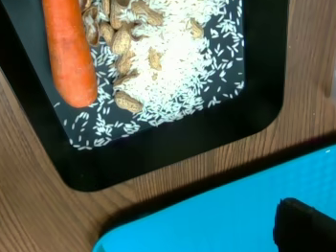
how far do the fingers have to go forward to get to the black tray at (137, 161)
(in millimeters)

145 millimeters

